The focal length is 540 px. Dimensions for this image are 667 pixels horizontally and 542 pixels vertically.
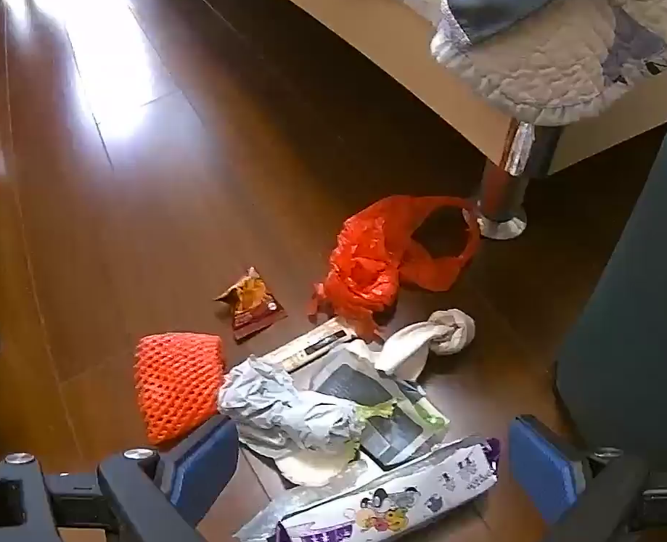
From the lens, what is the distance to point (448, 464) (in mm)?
377

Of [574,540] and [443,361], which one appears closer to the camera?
[574,540]

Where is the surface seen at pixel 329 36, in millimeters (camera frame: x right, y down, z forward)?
(-11, -403, 877)

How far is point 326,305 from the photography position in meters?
0.53

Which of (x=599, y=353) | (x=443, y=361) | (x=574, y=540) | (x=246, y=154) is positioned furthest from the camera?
(x=246, y=154)

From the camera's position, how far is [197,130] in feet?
2.37

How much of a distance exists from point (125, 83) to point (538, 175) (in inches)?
26.80

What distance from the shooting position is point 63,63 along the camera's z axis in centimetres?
87.2

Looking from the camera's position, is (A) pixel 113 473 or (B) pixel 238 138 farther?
(B) pixel 238 138

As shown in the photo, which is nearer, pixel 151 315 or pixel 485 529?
pixel 485 529

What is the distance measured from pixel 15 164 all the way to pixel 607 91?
0.76 metres

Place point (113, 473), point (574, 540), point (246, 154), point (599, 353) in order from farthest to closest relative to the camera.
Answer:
point (246, 154), point (599, 353), point (113, 473), point (574, 540)

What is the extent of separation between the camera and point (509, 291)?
55.0 centimetres

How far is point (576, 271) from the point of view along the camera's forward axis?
0.56 m

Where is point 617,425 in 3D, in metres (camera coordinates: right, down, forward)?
(0.219, 0.119, 0.370)

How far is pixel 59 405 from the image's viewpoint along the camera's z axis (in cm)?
47.6

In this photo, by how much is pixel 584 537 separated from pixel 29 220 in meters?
0.72

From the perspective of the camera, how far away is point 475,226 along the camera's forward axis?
1.913 ft

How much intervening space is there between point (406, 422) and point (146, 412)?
8.92 inches

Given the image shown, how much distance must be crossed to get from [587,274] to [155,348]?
45.8 cm

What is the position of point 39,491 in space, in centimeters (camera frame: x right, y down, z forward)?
(-5.1, 3.7, 7.8)

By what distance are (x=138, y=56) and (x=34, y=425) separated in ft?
2.18

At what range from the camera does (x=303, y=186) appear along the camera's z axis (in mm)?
649
